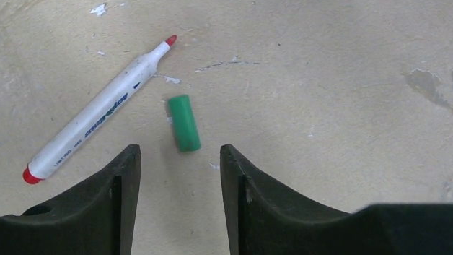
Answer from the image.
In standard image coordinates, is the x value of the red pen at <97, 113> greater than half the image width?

no

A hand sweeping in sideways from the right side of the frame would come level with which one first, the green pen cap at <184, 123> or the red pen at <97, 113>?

the green pen cap

